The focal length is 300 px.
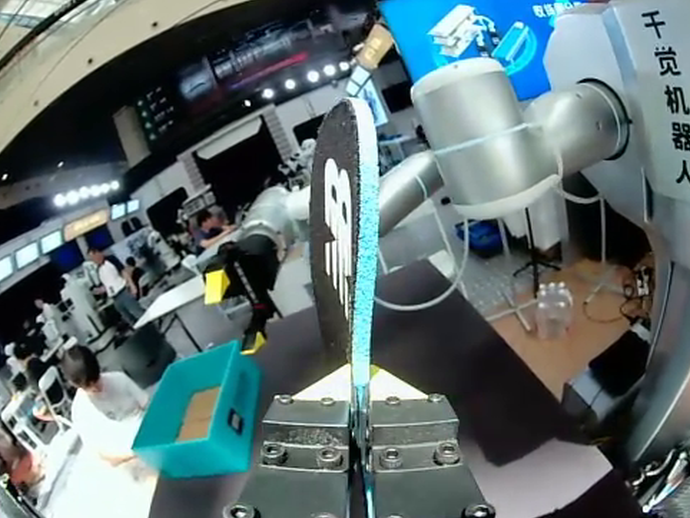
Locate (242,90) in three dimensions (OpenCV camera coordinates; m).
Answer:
(-2.003, -3.169, 4.905)

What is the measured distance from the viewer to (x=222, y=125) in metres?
5.093

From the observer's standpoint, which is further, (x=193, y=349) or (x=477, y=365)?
(x=193, y=349)

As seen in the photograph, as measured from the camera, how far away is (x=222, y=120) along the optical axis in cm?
505.1

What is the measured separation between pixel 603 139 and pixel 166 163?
6.332 metres

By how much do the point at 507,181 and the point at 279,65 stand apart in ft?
19.525

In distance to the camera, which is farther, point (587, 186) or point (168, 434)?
point (587, 186)

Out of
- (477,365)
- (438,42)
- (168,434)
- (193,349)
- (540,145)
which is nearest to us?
(540,145)

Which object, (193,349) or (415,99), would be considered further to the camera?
(193,349)

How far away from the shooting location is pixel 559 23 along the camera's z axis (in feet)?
0.890

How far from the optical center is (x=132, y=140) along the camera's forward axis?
179.98 inches

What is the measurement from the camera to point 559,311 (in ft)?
4.088

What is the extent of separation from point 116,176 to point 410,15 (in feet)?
19.784

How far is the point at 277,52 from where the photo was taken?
4.674 meters

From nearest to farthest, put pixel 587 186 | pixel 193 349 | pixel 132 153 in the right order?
1. pixel 587 186
2. pixel 193 349
3. pixel 132 153

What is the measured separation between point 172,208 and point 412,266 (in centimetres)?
565.5

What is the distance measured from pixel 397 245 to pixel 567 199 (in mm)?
1972

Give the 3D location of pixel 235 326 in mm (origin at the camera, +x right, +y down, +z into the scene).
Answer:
(-1220, 755, 3158)

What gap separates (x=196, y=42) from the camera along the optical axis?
12.750 ft

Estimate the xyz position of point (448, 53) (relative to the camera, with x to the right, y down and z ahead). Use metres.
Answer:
(0.434, -0.886, 1.031)

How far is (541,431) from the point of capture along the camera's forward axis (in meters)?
0.373

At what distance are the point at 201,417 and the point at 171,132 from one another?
5.794 m

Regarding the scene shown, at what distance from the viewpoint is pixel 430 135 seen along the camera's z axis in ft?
1.017
